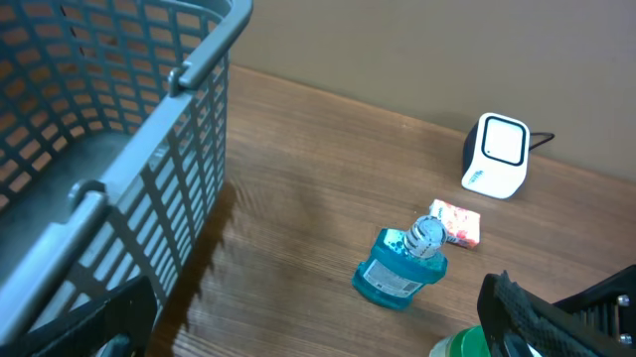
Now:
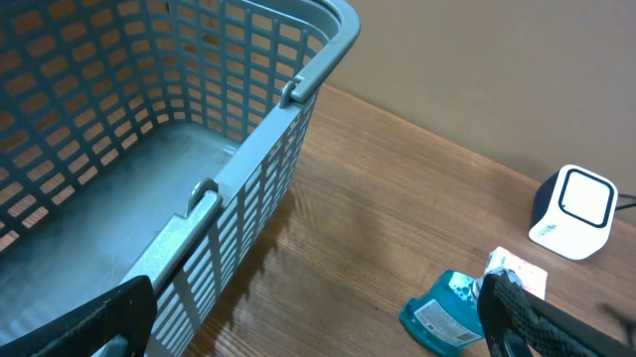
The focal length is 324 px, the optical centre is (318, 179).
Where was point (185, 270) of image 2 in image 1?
[99, 277]
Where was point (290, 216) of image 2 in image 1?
[233, 208]
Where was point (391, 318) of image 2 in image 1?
[344, 286]
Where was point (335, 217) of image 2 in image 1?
[278, 201]
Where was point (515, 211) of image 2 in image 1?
[447, 164]
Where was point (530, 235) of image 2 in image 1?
[462, 184]
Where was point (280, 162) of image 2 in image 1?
[199, 153]
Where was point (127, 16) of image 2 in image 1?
[3, 23]
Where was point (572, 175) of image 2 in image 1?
[490, 122]
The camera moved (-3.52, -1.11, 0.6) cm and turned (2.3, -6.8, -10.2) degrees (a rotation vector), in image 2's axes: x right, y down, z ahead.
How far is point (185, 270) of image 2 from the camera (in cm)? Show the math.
Same point in image 1: (99, 277)
Lens distortion: small
Corrected for the turn = (99, 277) rotated by (-2.3, 6.8, 10.2) degrees = (135, 249)
Shift in x = 135 − 185 = -50 px
Pixels from centre = 135 − 318 = -183 px
Depth = (focal length × move right − pixels from centre × move ahead) / shift = (324 × (-3.52) − (-183) × 0.6) / (-50) = (-1140.48 − (-109.8)) / (-50) = -1030.68 / (-50) = 20.6 cm
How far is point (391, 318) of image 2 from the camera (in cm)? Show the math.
Same point in image 1: (344, 286)
Lens distortion: small
Corrected for the turn = (344, 286) rotated by (-2.3, 6.8, 10.2) degrees = (362, 309)
Shift in x = 362 − 391 = -29 px
Pixels from centre = 362 − 318 = 44 px
Depth = (focal length × move right − pixels from centre × move ahead) / shift = (324 × (-3.52) − 44 × 0.6) / (-29) = (-1140.48 − 26.4) / (-29) = -1166.88 / (-29) = 40.2 cm
